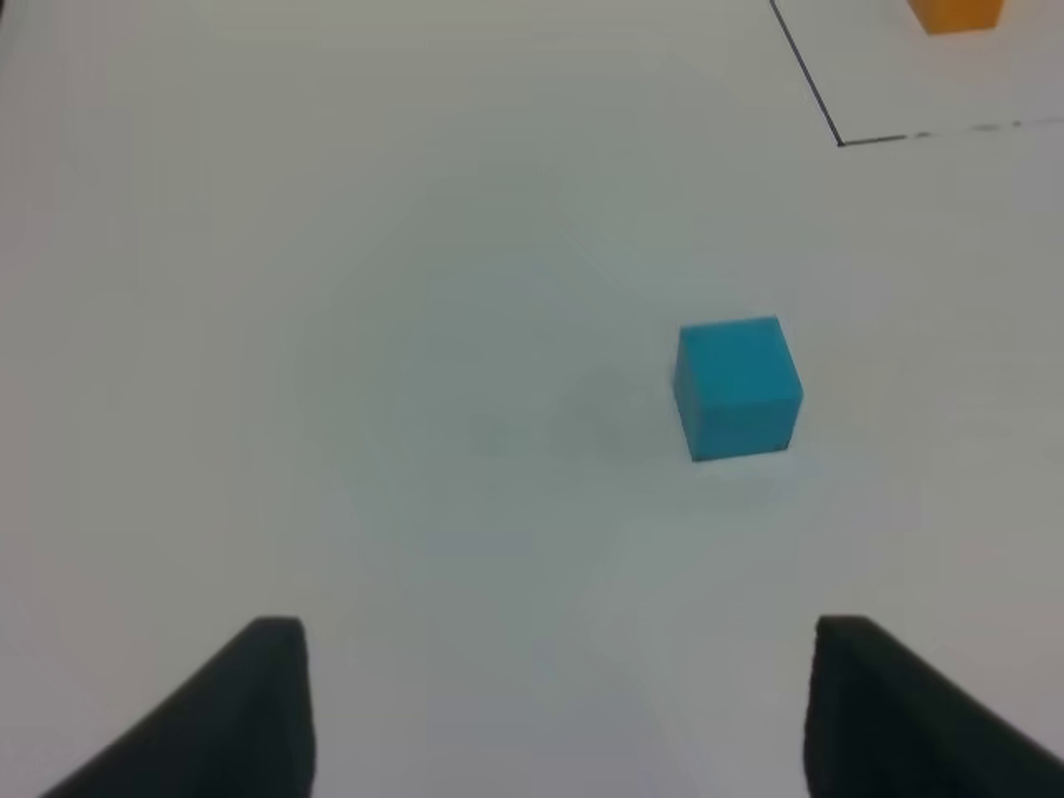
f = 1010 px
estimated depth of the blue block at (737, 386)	39 cm
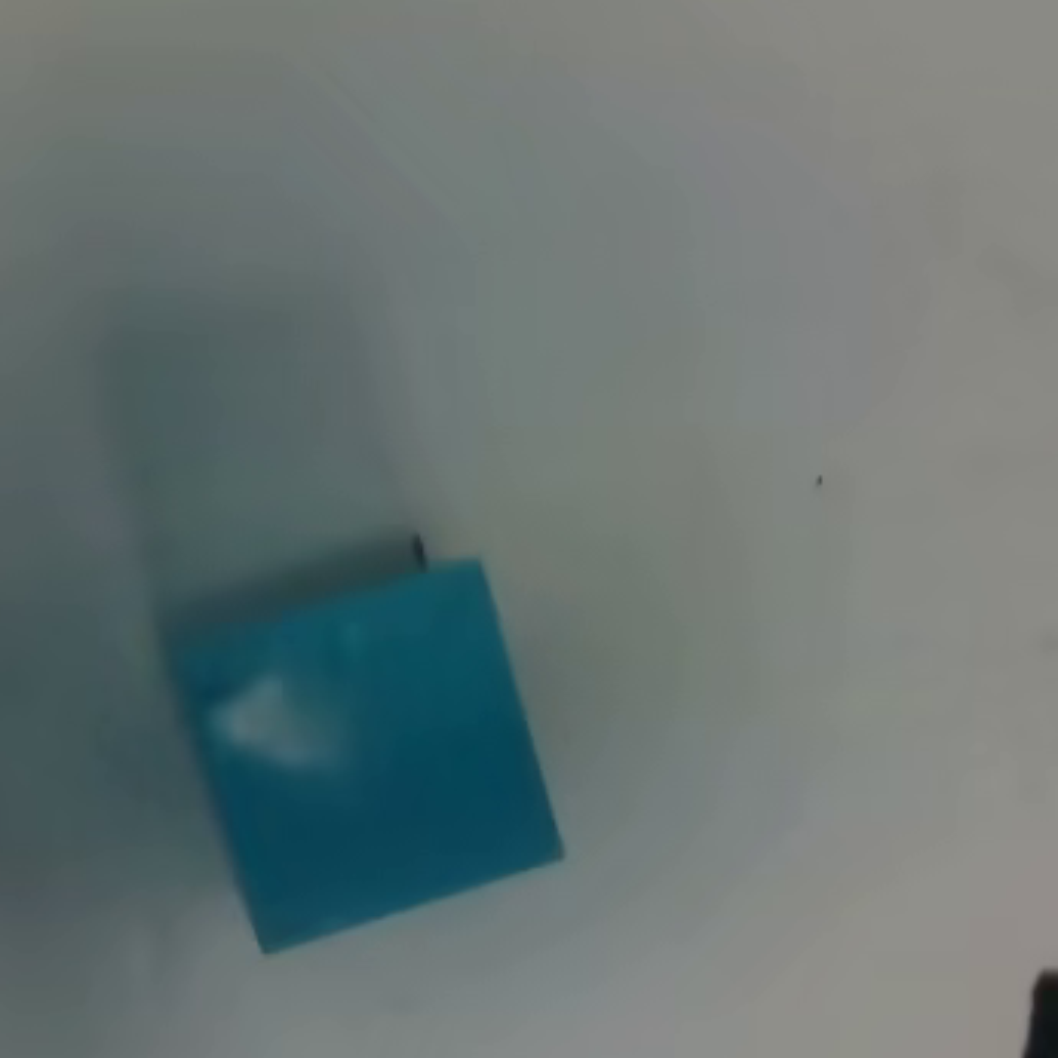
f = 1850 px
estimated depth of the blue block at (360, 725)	23 cm
